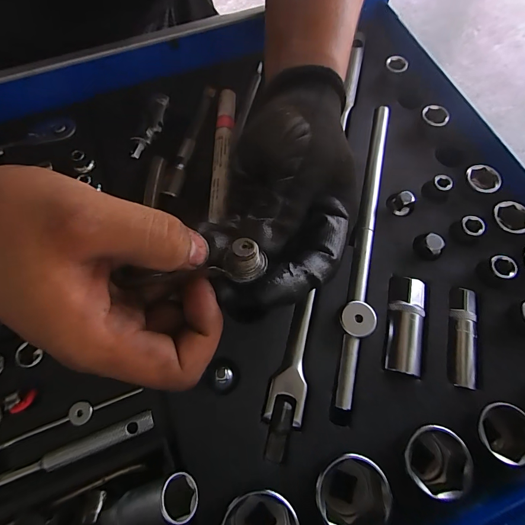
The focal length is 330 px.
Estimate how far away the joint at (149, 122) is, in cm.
28.5
